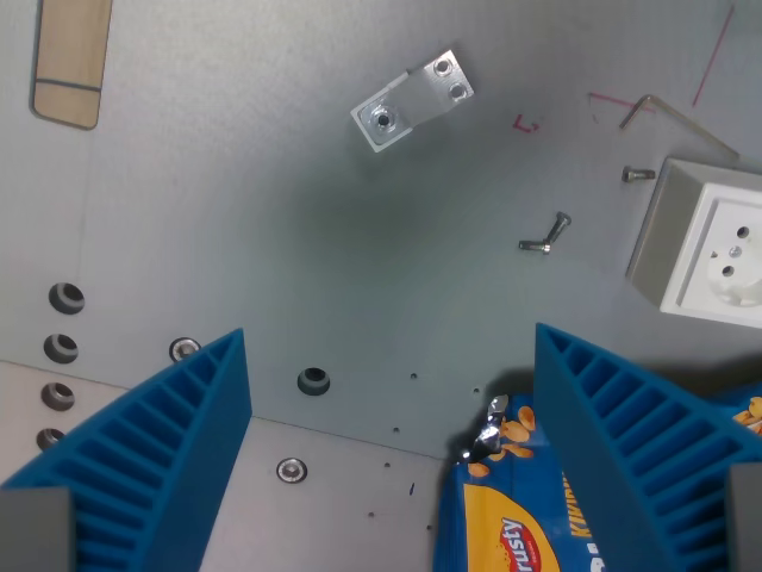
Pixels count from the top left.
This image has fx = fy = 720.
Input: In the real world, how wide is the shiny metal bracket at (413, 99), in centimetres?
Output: My estimate is 2.2 cm.
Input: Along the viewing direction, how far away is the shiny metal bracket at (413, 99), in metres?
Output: About 0.292 m from the camera.
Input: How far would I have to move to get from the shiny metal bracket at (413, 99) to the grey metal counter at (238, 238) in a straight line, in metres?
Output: Best guess: 0.102 m.
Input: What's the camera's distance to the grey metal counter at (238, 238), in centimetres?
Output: Somewhere near 33.0 cm.
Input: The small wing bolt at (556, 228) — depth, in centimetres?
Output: Around 33.1 cm.
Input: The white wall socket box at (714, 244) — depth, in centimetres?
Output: Close to 29.3 cm.
